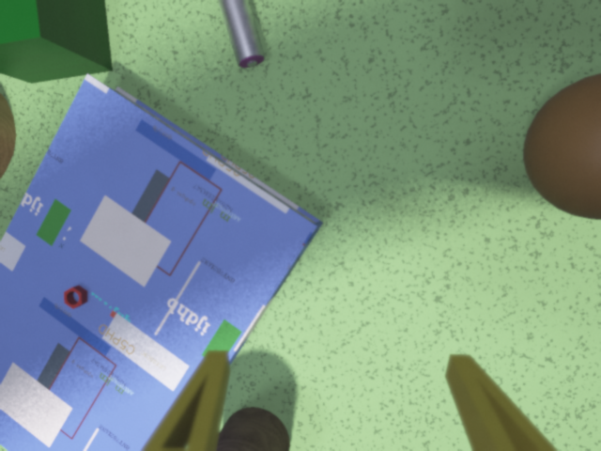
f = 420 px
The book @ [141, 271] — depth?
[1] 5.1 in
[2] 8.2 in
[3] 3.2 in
2
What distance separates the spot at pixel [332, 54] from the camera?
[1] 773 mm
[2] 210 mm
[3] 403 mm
2
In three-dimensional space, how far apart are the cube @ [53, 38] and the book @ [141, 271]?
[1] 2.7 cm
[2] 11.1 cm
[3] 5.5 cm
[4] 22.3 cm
2
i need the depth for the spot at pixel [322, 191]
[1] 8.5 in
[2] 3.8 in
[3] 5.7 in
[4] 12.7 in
1
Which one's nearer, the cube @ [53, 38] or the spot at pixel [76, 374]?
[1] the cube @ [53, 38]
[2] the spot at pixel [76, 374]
1
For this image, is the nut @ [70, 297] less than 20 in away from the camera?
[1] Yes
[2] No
1
